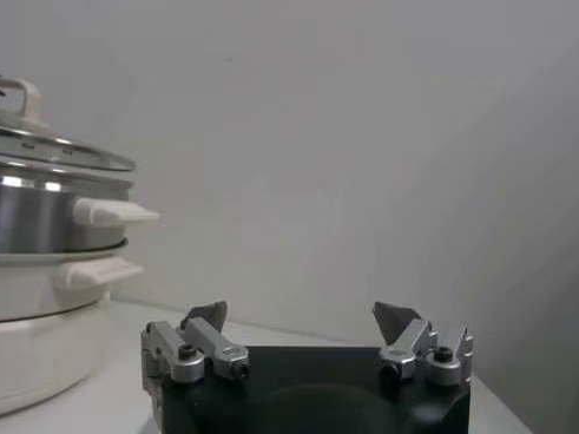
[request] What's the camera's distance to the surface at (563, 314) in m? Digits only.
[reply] 0.67
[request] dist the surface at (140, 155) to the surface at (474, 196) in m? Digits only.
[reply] 0.60
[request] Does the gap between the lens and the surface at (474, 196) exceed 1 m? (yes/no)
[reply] No
